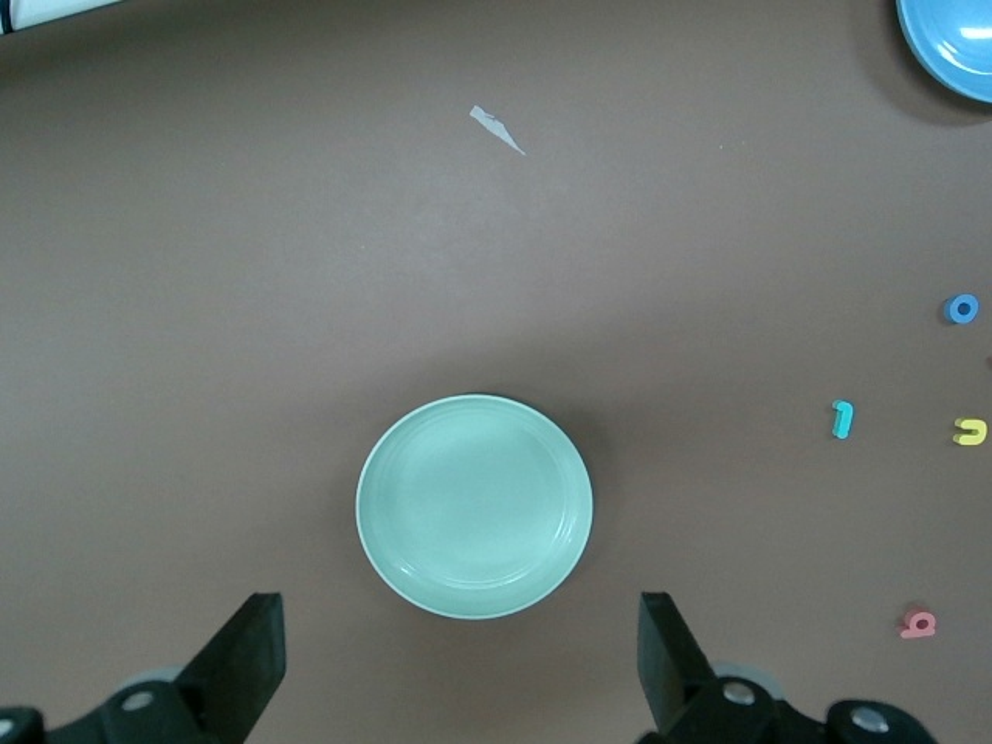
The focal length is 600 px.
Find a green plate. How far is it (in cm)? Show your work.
Pixel: (473, 507)
Edges: (357, 506), (591, 506)
Apparent span = 591 - 357 = 234 px
Physical span ≈ 19.7 cm
Depth = focal length × physical span / apparent span = 600 × 19.7 / 234 = 50.5 cm
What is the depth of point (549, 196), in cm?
48.6
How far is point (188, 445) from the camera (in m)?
0.512
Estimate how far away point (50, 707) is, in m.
0.549
